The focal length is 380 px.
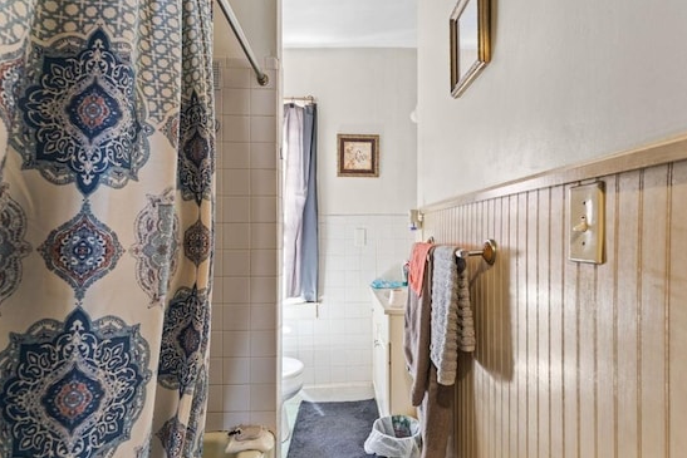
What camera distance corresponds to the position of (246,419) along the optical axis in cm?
141

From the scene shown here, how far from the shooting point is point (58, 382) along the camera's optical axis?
0.53 m

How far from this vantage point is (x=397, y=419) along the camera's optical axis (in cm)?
192

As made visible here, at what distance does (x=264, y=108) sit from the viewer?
142 cm

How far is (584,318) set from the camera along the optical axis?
63 centimetres

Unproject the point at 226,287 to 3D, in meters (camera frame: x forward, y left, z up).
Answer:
(1.42, 0.42, -0.21)

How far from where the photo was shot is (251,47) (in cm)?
146

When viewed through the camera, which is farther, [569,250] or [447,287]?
[447,287]

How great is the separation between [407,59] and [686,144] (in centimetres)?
290

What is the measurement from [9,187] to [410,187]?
8.90 feet

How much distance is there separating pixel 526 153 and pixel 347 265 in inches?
88.7

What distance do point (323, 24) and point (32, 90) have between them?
250 cm

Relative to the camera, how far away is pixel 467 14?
119 cm

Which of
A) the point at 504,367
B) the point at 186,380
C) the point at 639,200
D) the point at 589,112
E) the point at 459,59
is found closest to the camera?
the point at 639,200

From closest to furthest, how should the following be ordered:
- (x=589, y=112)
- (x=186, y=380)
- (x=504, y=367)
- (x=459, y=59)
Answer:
(x=589, y=112), (x=186, y=380), (x=504, y=367), (x=459, y=59)

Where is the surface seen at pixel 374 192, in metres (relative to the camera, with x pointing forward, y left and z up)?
(3.03, -0.25, 0.29)

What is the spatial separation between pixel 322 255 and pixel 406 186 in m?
0.86

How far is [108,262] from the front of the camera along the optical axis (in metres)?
0.55

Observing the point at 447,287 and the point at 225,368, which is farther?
the point at 225,368

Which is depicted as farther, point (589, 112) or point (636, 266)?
point (589, 112)

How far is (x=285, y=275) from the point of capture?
2.96 meters

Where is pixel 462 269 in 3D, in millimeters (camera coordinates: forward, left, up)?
(1124, -356, -119)

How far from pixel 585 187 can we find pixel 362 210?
244 centimetres
